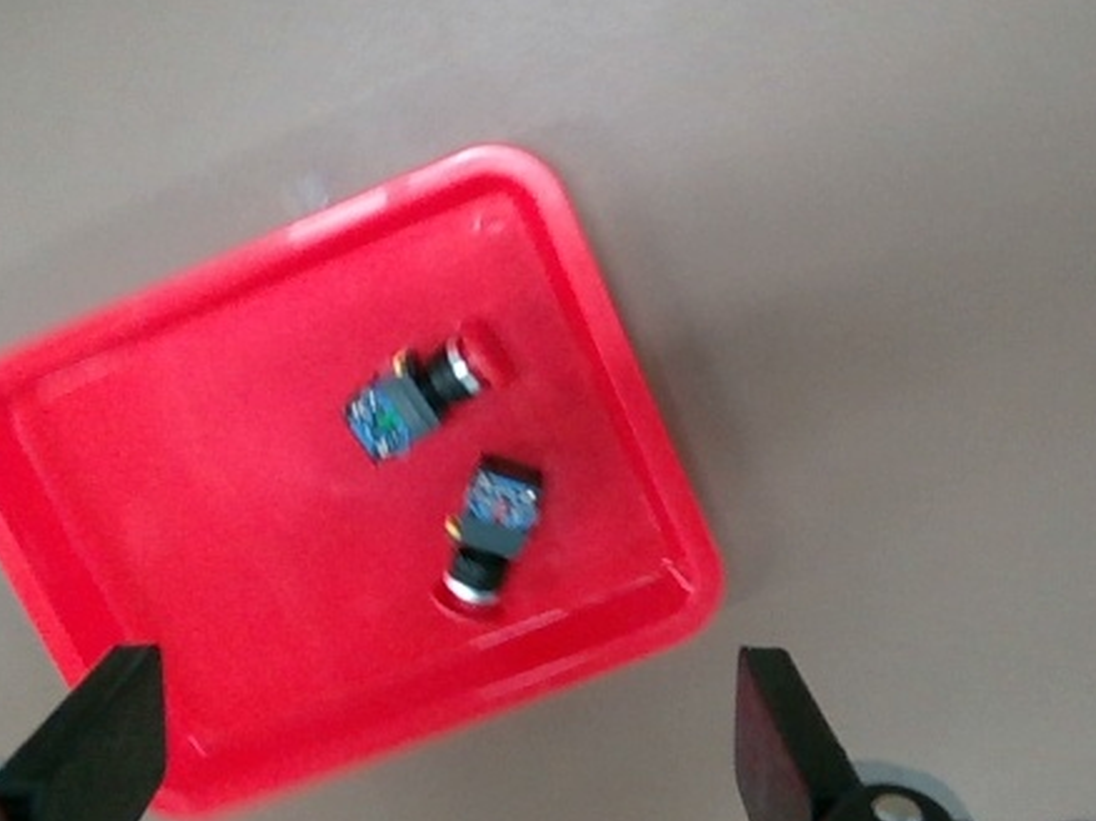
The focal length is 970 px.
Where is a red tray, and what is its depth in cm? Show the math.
Position in the image: (83, 439)
Opposite edges: (34, 624), (640, 367)
Size in pixels = sqrt((640 - 34)**2 + (624 - 367)**2) = 658 px
Real size ~ 33.1 cm
Depth = focal length * real size / size in pixels = 970 * 33.1 / 658 = 48.8 cm
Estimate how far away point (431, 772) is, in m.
0.528
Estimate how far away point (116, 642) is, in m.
0.511
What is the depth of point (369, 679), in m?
0.518
